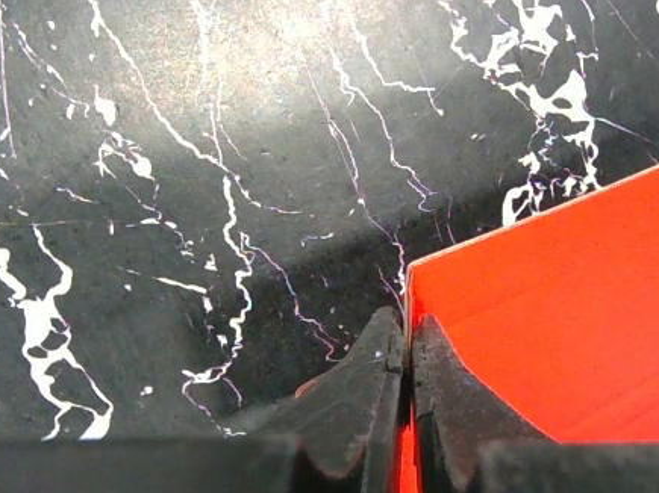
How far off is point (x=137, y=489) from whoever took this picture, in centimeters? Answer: 3.4 centimeters
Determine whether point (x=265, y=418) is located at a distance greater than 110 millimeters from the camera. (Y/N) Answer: Y
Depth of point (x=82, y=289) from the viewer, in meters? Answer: 0.241 meters
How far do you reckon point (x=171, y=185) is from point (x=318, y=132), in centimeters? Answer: 5.6 centimeters
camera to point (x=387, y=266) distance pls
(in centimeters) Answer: 26.4 centimeters
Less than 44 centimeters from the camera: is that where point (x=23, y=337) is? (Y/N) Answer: Y
